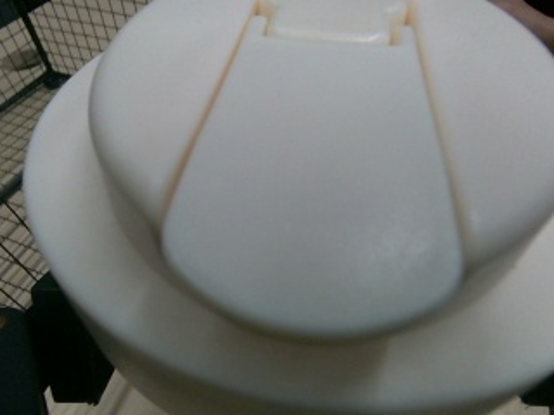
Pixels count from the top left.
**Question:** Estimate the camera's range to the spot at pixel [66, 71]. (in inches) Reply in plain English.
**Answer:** The estimated depth of the spot at pixel [66, 71] from the camera is 16.1 inches.

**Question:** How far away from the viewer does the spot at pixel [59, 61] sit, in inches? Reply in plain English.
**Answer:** The depth of the spot at pixel [59, 61] is 16.6 inches.

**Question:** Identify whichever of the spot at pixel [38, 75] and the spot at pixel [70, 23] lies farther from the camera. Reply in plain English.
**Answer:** Measured from the camera, the farther of the spot at pixel [38, 75] and the spot at pixel [70, 23] is the spot at pixel [70, 23].

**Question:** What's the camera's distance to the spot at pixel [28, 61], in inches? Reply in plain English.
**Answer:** The depth of the spot at pixel [28, 61] is 16.5 inches.

